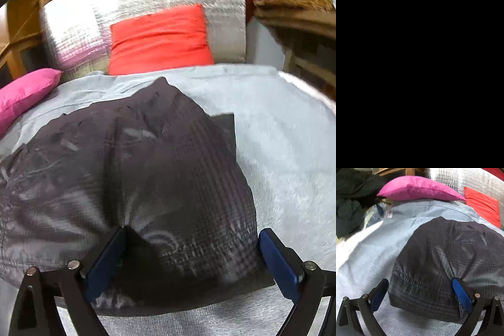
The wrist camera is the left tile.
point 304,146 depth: 16.9 cm
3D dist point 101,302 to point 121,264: 3.3 cm
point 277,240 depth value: 7.7 cm
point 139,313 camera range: 7.7 cm
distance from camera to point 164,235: 10.4 cm
